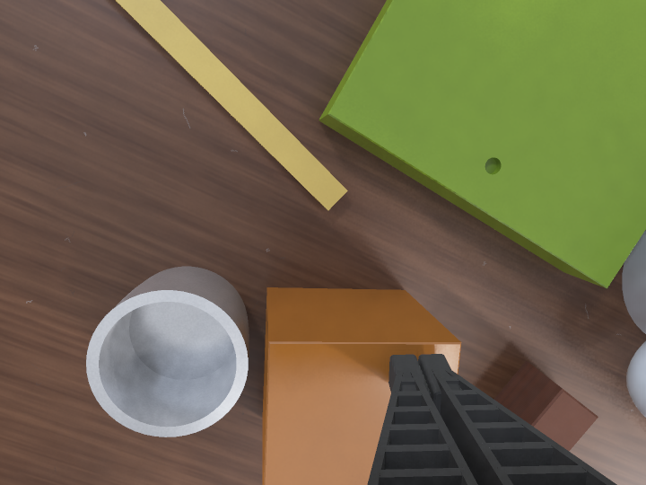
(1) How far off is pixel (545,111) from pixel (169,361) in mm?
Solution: 181
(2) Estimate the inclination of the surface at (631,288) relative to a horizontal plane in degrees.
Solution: 90
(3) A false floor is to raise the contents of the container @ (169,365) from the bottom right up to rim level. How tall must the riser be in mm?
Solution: 34
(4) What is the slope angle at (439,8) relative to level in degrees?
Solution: 0
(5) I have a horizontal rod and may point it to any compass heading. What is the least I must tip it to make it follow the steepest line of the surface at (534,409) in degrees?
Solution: 90
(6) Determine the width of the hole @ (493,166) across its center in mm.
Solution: 6
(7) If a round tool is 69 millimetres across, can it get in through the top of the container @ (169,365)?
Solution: no
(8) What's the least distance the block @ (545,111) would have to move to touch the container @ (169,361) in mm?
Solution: 77
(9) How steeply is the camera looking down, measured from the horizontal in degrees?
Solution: 77
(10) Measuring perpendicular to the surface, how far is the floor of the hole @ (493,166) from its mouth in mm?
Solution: 3
